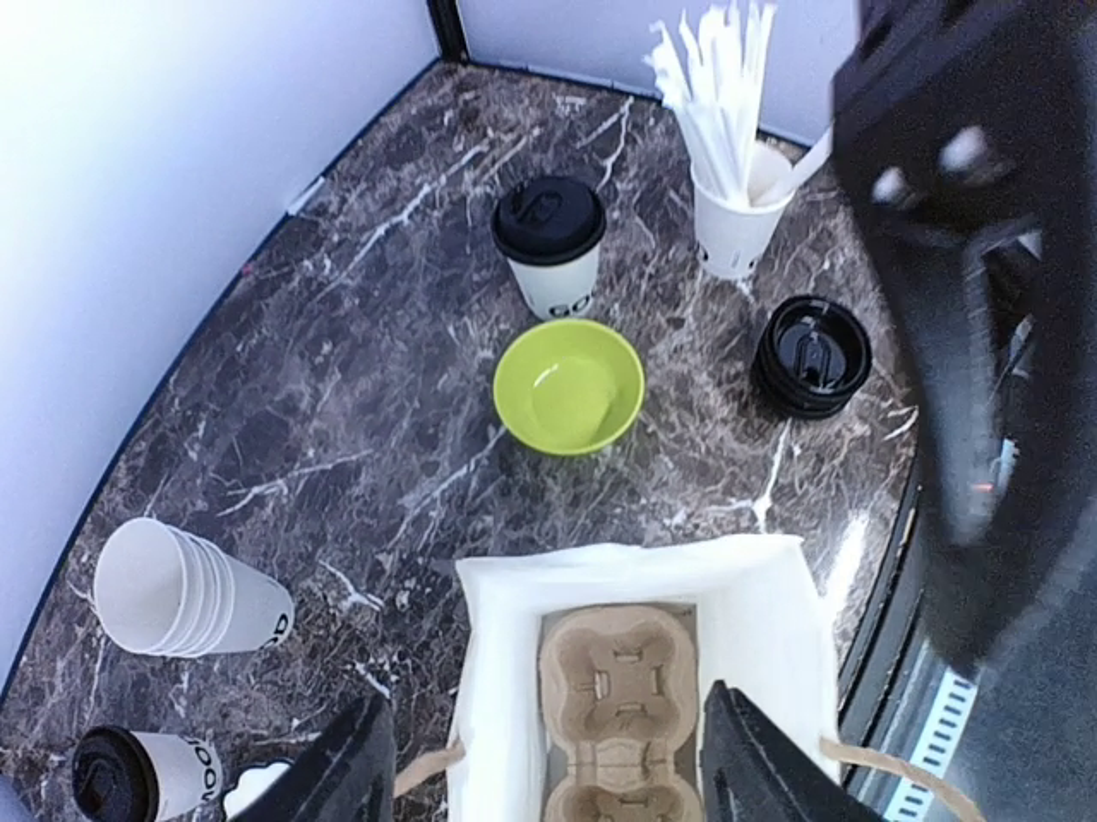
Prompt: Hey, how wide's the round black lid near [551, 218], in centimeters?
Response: 8.5 centimetres

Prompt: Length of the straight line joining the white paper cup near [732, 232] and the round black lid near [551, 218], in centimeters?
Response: 15.3 centimetres

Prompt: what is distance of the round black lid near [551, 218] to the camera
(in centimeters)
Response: 42.0 centimetres

